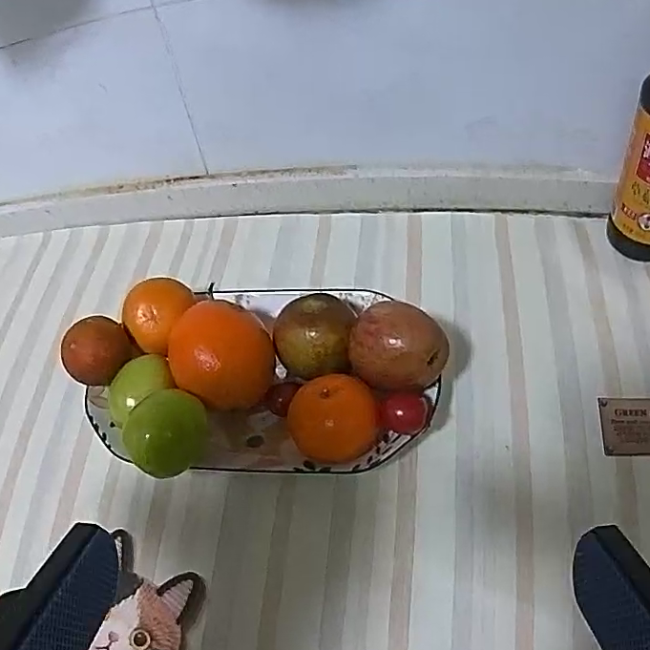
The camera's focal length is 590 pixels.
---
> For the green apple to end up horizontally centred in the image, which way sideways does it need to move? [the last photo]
right
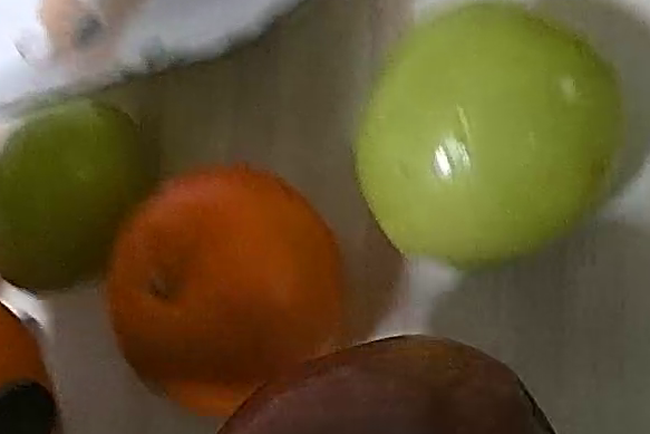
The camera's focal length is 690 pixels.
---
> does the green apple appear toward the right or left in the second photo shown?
right
